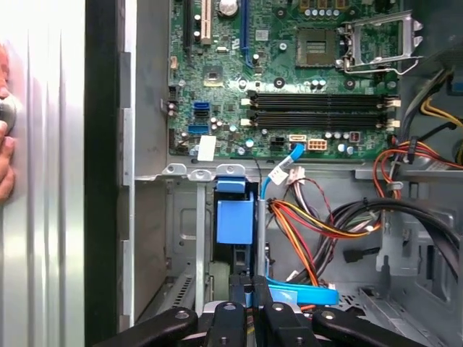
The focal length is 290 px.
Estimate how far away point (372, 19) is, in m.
0.288
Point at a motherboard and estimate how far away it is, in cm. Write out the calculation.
Position in the image: (270, 75)
Edges: (168, 79), (396, 79)
Size in pixels = 396 - 168 = 228 px
Real size ~ 24.4 cm
Depth = focal length * real size / size in pixels = 290 * 24.4 / 228 = 31.0 cm
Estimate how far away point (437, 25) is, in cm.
25.2
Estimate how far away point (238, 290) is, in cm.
14.3
